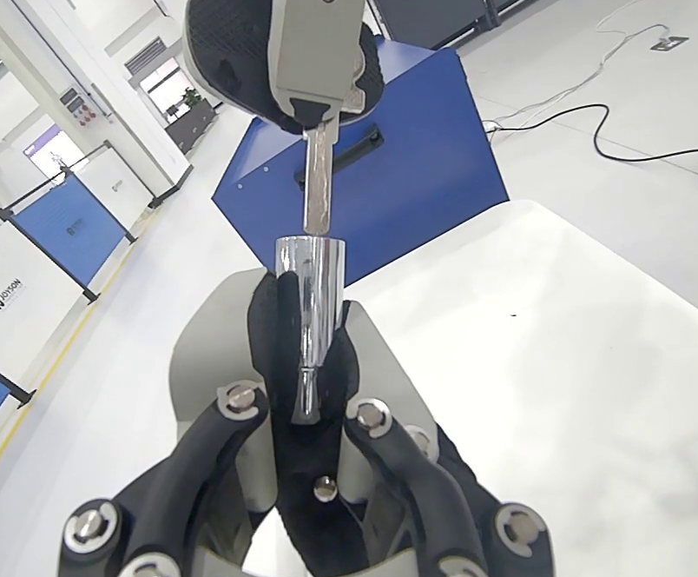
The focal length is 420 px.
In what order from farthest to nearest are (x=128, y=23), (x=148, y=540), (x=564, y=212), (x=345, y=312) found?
1. (x=128, y=23)
2. (x=564, y=212)
3. (x=345, y=312)
4. (x=148, y=540)

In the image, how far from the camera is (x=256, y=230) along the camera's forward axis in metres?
0.682

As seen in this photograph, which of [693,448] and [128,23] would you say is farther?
[128,23]

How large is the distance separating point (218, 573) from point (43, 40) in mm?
6146

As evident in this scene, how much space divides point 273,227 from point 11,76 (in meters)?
6.349

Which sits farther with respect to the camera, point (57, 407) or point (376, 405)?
point (57, 407)

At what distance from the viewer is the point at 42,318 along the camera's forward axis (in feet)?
11.168

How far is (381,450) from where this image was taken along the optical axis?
0.079 meters

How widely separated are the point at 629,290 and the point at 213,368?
0.436 metres

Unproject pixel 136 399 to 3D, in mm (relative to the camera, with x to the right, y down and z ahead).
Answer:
(-1099, 572, 2028)

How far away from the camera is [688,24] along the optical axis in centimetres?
208.8

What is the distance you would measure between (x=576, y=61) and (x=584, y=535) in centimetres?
279.2

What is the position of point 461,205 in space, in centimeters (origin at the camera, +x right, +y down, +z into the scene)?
(17.5, -13.0, 67.8)

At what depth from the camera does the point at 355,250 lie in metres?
0.703

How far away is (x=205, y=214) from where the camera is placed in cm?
424.6

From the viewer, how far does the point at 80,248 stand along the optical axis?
13.841 ft

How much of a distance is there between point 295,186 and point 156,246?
4.196 metres

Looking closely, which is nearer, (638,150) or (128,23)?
(638,150)

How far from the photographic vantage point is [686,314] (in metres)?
0.362

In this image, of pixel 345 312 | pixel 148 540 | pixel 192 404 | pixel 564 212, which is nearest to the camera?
pixel 148 540

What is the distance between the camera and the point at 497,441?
0.355m

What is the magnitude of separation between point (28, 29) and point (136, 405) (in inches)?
187.73

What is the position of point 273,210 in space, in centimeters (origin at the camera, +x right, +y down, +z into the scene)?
(-12.2, -12.4, 66.6)
